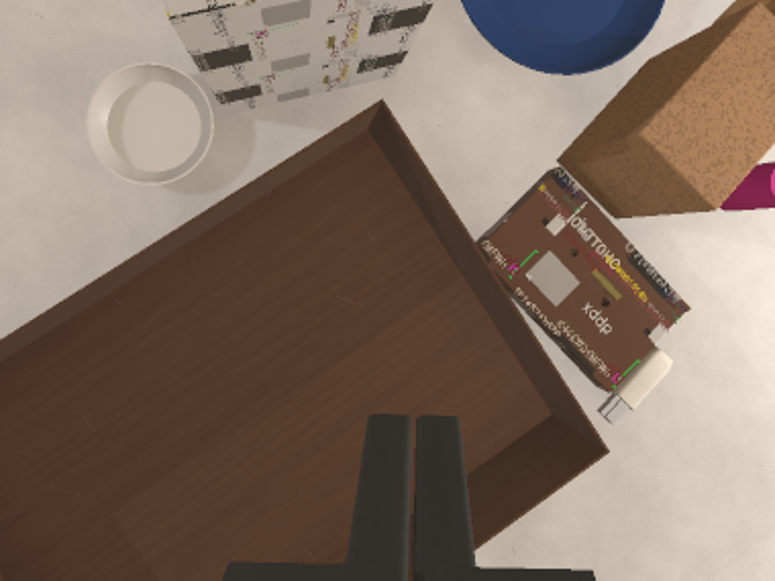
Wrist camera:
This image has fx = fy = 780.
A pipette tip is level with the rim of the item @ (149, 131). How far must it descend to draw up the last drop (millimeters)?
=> 12 mm.
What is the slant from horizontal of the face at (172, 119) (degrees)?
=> 0 degrees.
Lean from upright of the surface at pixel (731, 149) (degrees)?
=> 90 degrees.
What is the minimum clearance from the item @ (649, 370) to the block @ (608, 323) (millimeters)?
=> 5 mm.
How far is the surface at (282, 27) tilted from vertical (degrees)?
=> 0 degrees.
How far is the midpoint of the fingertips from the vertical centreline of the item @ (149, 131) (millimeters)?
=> 148 mm.
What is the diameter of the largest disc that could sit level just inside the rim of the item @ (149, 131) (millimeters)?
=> 67 mm.
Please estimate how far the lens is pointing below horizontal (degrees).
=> 83 degrees.
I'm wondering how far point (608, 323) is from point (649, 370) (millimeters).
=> 43 mm.
